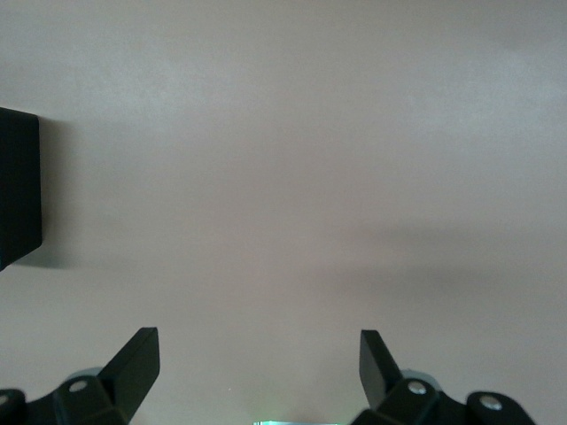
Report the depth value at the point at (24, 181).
Approximately 50.5 cm
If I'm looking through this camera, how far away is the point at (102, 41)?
Approximately 51.1 cm
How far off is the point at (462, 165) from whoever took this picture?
Approximately 55.8 cm
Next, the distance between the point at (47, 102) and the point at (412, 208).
Approximately 60.6 cm
